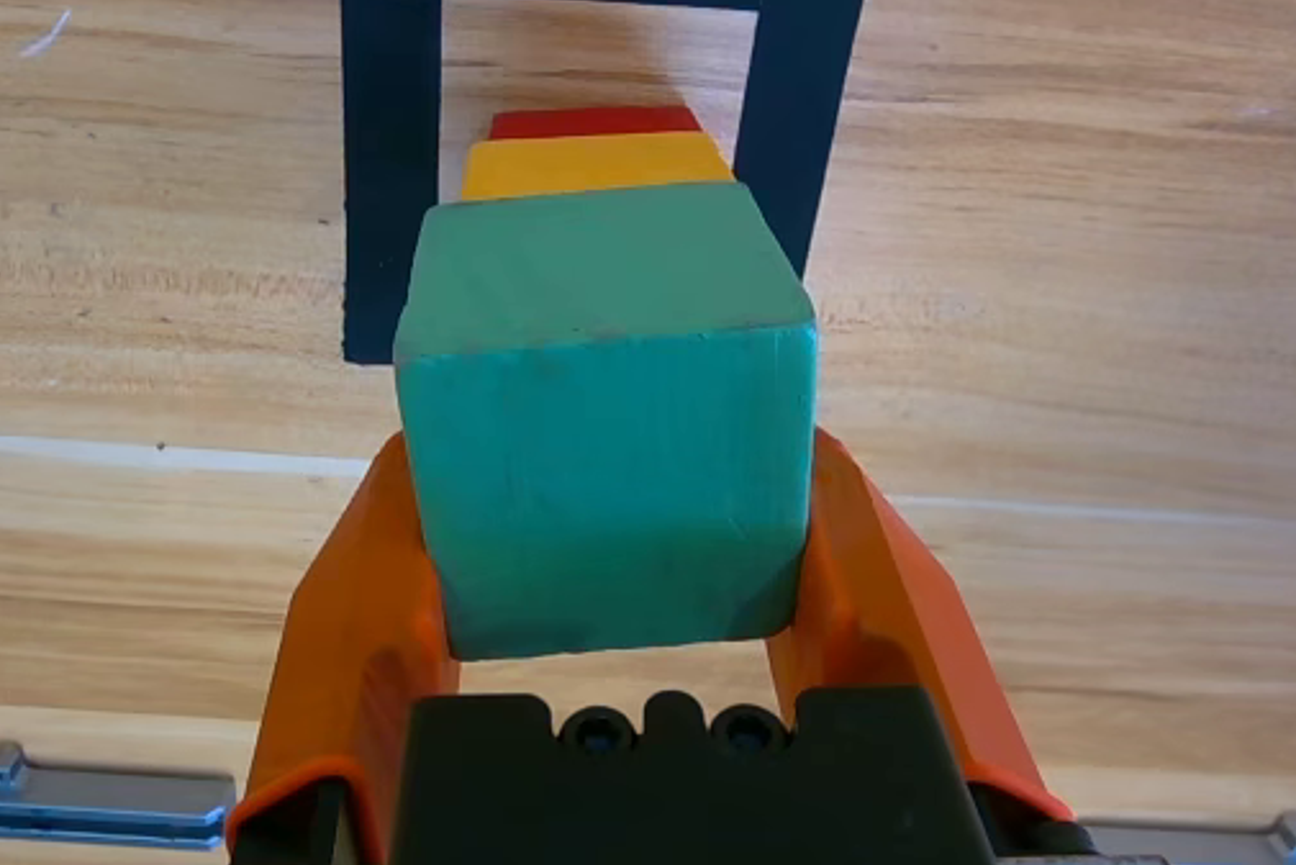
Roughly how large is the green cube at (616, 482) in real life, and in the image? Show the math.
True size ≈ 5.3 cm
Endpoints: (592, 194), (630, 644)
Apparent size = √((630 − 592)² + (644 − 194)²) = 452 px
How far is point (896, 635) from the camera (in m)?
0.097
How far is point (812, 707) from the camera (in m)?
0.080
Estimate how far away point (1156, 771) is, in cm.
29.9
